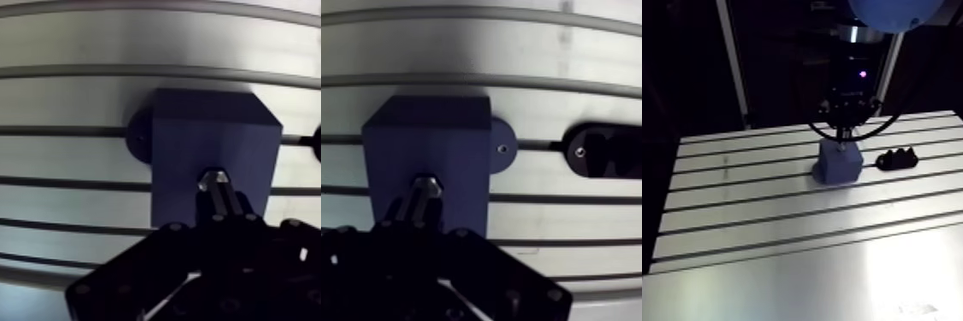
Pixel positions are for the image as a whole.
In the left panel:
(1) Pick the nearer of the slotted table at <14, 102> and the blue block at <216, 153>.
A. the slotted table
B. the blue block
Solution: B. the blue block
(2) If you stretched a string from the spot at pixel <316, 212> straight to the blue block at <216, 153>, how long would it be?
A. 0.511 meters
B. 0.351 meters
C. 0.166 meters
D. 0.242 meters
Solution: C. 0.166 meters
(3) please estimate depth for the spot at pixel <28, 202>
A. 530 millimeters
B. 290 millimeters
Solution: B. 290 millimeters
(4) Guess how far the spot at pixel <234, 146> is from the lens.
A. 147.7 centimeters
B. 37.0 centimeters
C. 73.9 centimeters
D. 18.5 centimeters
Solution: D. 18.5 centimeters
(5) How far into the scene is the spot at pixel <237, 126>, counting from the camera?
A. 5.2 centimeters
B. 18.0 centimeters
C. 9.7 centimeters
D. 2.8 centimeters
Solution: B. 18.0 centimeters
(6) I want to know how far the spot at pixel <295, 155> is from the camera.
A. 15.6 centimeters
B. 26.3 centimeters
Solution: B. 26.3 centimeters
